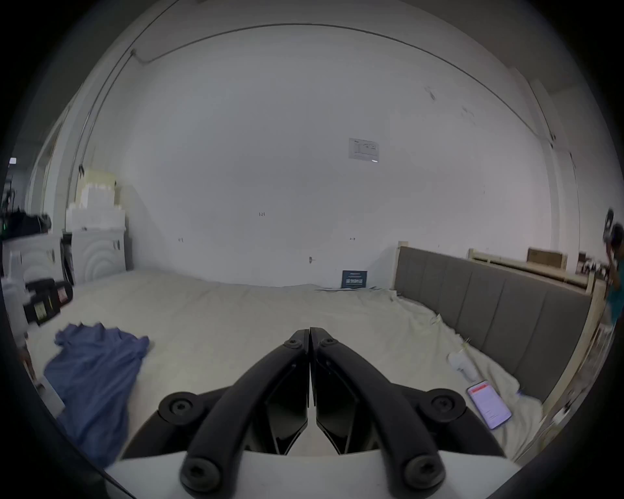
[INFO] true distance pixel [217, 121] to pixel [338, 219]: 118.5 cm.
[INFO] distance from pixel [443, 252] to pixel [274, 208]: 134.2 cm.
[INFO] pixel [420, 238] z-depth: 123.0 cm.
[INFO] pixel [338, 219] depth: 119.0 cm.
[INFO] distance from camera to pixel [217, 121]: 105.4 cm.
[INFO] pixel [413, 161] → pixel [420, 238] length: 58.3 cm.
